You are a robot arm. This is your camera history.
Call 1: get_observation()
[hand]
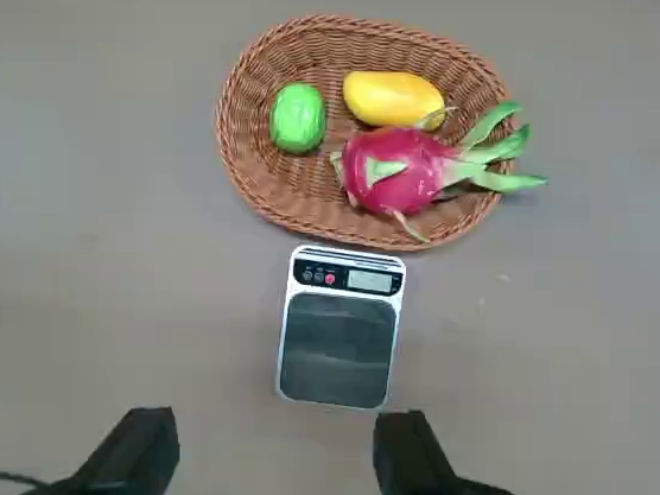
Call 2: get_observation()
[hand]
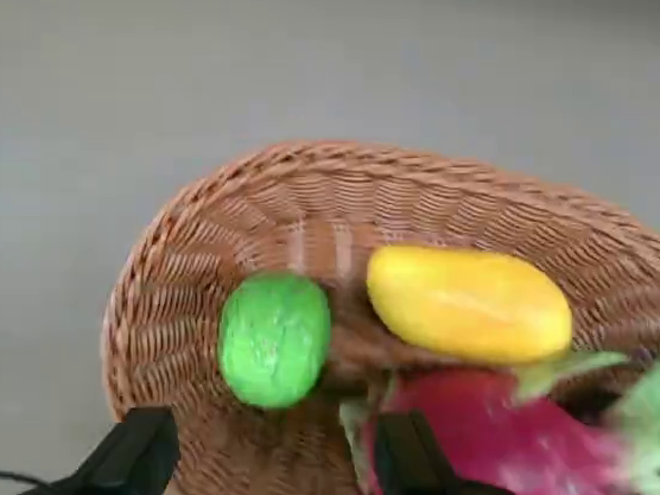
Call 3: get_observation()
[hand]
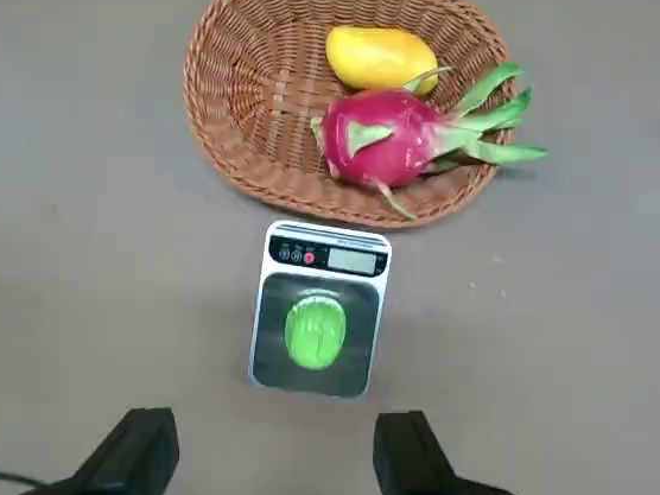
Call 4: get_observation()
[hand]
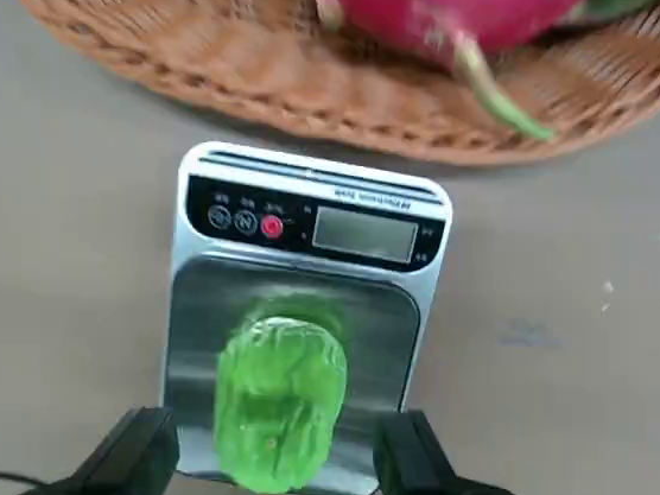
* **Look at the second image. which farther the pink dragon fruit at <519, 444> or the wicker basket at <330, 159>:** The wicker basket
